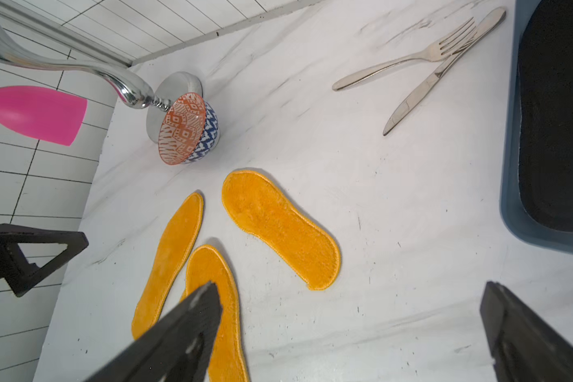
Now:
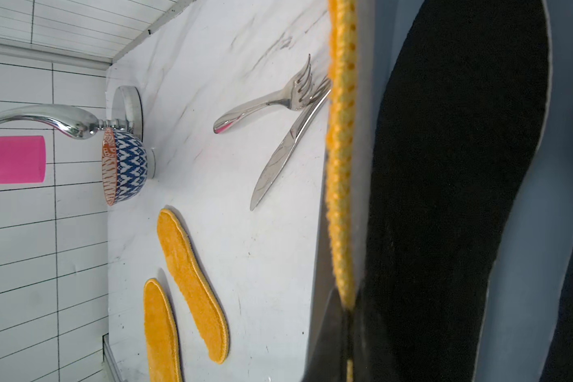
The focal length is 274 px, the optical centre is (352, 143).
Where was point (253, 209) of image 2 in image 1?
[385, 134]
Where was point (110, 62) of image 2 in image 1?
[129, 63]
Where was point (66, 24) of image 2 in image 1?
[135, 11]
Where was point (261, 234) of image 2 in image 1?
[393, 153]
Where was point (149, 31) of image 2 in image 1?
[217, 34]
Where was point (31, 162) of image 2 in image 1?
[68, 119]
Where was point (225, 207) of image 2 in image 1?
[342, 145]
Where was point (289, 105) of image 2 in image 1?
[429, 59]
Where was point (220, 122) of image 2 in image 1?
[346, 80]
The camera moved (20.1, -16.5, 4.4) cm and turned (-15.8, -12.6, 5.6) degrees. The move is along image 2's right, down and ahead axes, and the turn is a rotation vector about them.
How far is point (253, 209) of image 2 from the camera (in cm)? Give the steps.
Match in image 1: (385, 134)
Lens distortion: small
Without the rotation = (385, 134) rotated by (15.8, 12.6, -5.6) degrees = (448, 46)
Parallax in x = 448 - 253 = 195 px
Pixels from centre = 448 - 352 = 96 px
Depth = (focal length × move right - pixels from centre × move ahead) / parallax = (274 × 20.1 - 96 × 4.4) / 195 = (5507.4 - 422.4) / 195 = 5085 / 195 = 26.1 cm
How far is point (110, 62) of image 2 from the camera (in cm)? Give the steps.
Match in image 1: (129, 63)
Lens distortion: small
Without the rotation = (129, 63) rotated by (15.8, 12.6, -5.6) degrees = (189, 11)
Parallax in x = 189 - 110 = 79 px
Pixels from centre = 189 - 352 = -163 px
Depth = (focal length × move right - pixels from centre × move ahead) / parallax = (274 × 20.1 - (-163) × 4.4) / 79 = (5507.4 - (-717.2)) / 79 = 6224.6 / 79 = 78.8 cm
